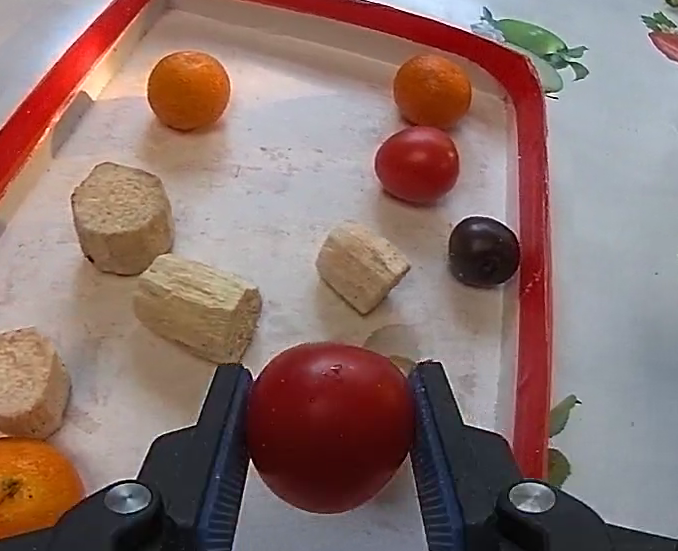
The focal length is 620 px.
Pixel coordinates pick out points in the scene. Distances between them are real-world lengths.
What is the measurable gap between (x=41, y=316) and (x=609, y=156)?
0.284 m

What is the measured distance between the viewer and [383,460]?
0.108 meters

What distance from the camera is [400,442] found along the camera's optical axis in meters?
0.110

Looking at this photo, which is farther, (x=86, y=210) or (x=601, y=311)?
(x=601, y=311)

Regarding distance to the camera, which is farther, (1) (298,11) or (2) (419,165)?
(1) (298,11)

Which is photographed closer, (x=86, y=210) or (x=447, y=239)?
(x=86, y=210)

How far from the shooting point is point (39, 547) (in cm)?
7.1

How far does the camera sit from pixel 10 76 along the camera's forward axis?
0.829 feet

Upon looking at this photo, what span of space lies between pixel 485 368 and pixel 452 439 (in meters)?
0.131

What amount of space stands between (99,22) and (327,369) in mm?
216

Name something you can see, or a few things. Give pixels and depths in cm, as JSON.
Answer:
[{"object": "smaller tomato", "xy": [416, 164], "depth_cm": 23.9}, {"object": "red-rimmed white tray", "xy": [534, 207], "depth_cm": 24.2}, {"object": "dark plum", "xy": [484, 249], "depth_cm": 22.5}, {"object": "large red tomato", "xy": [329, 427], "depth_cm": 10.4}]

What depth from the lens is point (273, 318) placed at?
0.699ft

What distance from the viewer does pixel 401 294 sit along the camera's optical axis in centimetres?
23.0

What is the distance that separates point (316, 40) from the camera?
0.298 m

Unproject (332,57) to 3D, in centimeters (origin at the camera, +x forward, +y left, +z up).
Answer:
(29.8, 0.3, 11.0)

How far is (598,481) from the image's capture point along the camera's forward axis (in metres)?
0.202

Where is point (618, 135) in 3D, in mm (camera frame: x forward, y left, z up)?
(321, -160, 77)

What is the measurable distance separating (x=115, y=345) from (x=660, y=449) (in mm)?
206
